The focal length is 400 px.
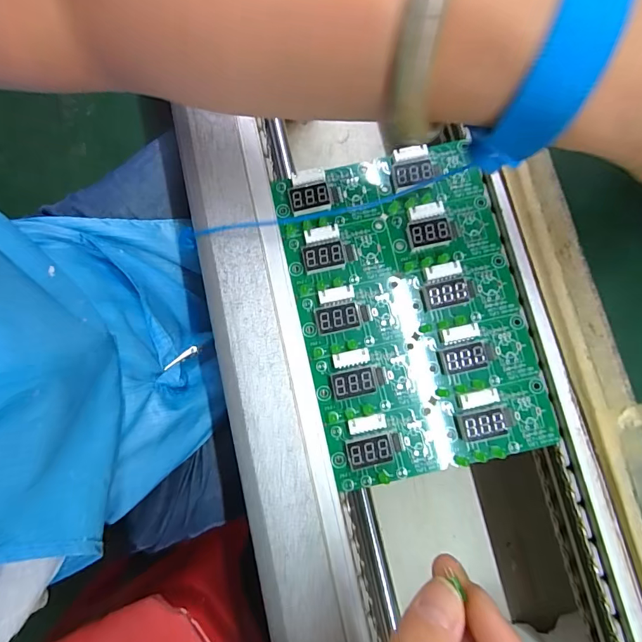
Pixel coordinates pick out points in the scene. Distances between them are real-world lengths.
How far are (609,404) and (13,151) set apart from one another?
59.46 inches

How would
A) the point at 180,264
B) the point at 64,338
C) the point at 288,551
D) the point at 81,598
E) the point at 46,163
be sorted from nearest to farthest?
the point at 288,551 < the point at 64,338 < the point at 180,264 < the point at 81,598 < the point at 46,163

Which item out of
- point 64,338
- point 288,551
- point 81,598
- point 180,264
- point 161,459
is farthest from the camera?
point 81,598

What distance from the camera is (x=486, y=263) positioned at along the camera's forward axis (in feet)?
0.776

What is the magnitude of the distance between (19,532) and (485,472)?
0.357 meters

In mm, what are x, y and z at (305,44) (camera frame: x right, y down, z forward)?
(-5, -98, 140)

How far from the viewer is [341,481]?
0.221 metres

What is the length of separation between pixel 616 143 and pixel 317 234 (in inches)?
5.51

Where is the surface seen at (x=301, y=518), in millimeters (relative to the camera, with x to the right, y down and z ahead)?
(-10, 100, 208)

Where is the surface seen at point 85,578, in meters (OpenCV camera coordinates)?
(-0.377, 0.411, 0.644)

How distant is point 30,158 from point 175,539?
1.273 meters

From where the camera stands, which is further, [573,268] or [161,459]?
[161,459]

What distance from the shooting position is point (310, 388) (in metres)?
0.218

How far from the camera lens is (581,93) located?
11.9cm

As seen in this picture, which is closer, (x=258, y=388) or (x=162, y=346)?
(x=258, y=388)

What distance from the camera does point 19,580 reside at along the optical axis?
225mm

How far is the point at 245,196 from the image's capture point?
0.229 metres

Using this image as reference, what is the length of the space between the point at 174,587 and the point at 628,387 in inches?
22.39

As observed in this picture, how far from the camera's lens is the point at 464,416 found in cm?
21.9

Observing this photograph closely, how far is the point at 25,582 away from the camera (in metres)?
0.227

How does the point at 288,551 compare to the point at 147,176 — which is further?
the point at 147,176

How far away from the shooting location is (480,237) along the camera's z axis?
238 mm

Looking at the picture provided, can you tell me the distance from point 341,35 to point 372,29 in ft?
0.039
